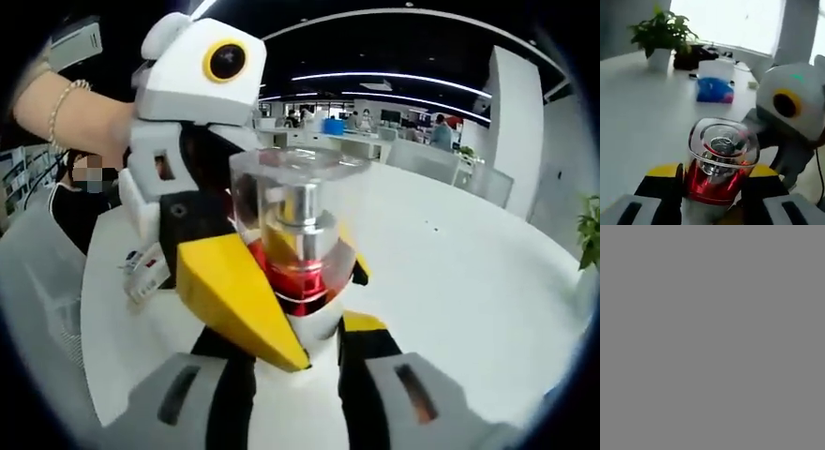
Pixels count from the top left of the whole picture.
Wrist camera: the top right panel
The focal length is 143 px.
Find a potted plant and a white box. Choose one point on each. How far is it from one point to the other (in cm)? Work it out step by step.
Potted plant: pixel (658, 39), depth ≈ 63.0 cm
White box: pixel (717, 68), depth ≈ 49.4 cm
Difference across the image ≈ 34.0 cm
Depth difference = 63.0 - 49.4 = 13.6 cm
Straight-line distance = √(difference across the image² + depth difference²) = √(34.0² + 13.6²) = 36.6 cm
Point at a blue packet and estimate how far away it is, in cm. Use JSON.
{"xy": [714, 89], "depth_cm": 48.1}
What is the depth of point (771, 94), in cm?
11.5
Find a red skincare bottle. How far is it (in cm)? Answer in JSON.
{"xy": [714, 182], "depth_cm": 7.8}
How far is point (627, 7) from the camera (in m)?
1.72
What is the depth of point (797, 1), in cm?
140.8
